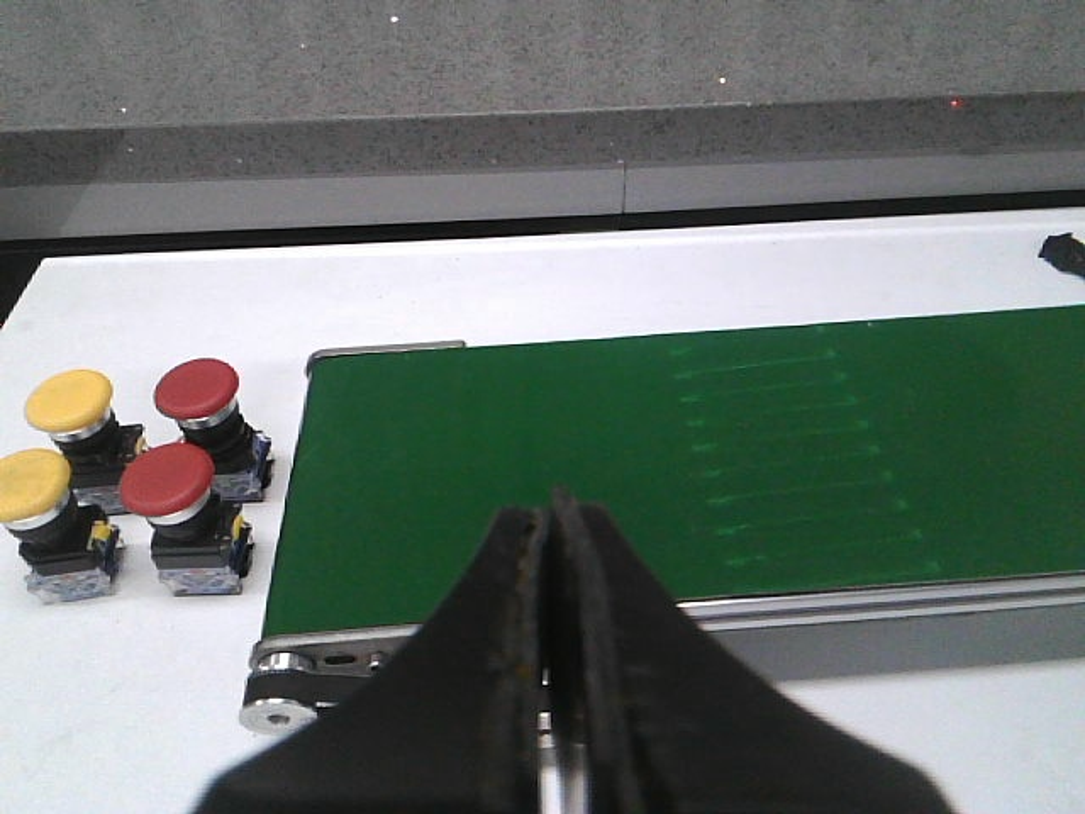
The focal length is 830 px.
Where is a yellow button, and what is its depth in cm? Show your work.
Location: (73, 399)
Edges: (27, 401), (109, 401)
Apparent size = 109 - 27 = 82 px
Real size ≈ 3.6 cm
Distance = focal length · real size / apparent size = 830 · 3.6 / 82 = 36.4 cm
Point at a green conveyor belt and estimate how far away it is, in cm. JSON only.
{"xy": [890, 450], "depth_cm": 36.6}
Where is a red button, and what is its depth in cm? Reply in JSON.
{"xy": [197, 389], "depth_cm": 39.3}
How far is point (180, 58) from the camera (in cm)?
59.7
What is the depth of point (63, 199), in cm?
57.2
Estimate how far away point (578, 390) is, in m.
0.395
